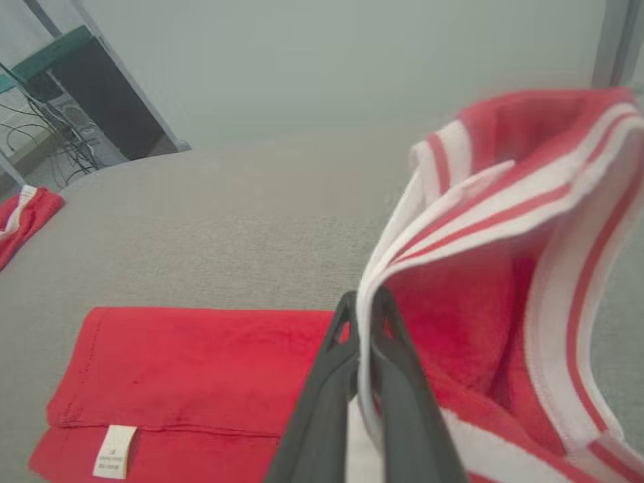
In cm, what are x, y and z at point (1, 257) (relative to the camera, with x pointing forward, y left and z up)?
(48.1, 43.1, -2.2)

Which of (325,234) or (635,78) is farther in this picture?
(635,78)

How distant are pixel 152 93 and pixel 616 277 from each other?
1000 mm

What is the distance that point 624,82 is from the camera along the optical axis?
51.5 centimetres

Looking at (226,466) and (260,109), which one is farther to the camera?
(260,109)

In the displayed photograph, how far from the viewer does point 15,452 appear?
0.262 m

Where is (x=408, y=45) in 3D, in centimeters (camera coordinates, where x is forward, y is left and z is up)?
(60.1, -15.5, 34.9)

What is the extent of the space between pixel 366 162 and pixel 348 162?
2.1 centimetres

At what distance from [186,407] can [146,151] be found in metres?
1.769

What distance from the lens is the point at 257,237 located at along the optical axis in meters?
0.310

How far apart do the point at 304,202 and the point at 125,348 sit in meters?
0.189

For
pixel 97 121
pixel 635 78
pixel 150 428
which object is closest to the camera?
pixel 150 428

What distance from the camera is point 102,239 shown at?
0.413m

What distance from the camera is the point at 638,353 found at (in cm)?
14.6

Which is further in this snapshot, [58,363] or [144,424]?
[58,363]

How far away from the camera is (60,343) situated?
313 millimetres

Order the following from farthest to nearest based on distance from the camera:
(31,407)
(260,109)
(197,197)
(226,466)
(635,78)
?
(260,109), (635,78), (197,197), (31,407), (226,466)

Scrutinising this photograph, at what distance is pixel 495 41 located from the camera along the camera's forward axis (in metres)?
0.547

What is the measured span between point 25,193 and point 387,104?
635mm

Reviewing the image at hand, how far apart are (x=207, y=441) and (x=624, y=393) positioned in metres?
0.228

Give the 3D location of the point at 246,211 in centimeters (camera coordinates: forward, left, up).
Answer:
(34.6, 7.4, 2.8)

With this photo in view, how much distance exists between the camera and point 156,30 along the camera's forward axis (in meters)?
0.754

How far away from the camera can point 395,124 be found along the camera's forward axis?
15.12 inches
